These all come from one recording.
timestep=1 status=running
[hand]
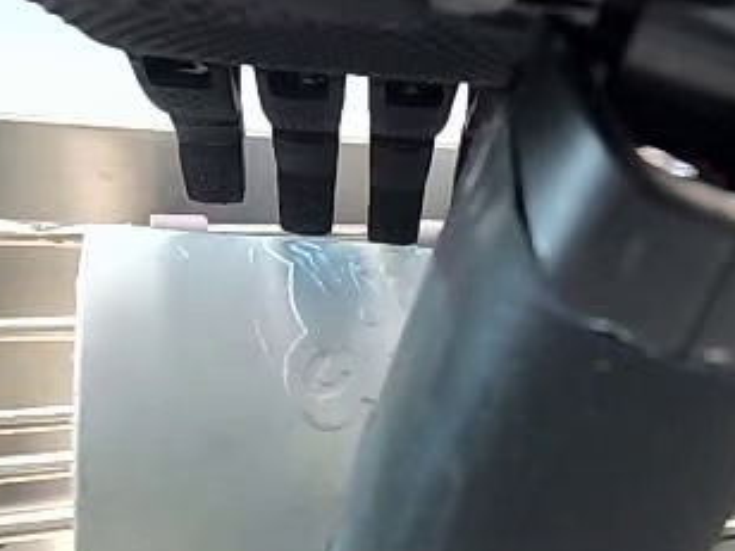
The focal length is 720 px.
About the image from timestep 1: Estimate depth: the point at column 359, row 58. About 7.7 centimetres from the camera.
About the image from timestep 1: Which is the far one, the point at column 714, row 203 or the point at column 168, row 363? It's the point at column 168, row 363.
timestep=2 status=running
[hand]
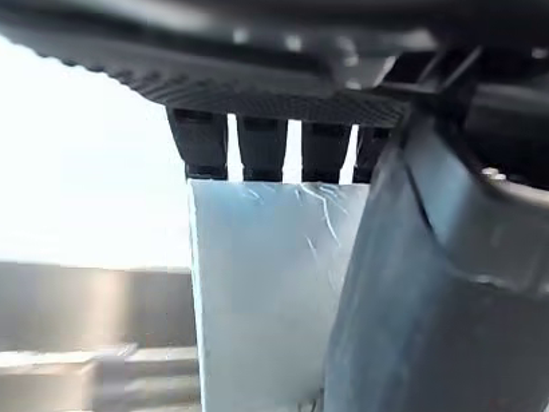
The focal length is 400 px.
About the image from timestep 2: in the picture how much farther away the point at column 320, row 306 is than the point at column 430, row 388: About 3.1 centimetres further away.
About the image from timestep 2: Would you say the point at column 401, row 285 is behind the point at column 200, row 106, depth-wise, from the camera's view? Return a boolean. False
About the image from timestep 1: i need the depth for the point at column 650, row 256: I'd say 6.0 centimetres.
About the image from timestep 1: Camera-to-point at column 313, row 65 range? It's 8.2 centimetres away.
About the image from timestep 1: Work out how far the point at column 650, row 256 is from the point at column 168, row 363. About 8.0 centimetres, straight-line.
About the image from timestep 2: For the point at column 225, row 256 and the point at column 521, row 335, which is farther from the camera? The point at column 225, row 256 lies farther out.
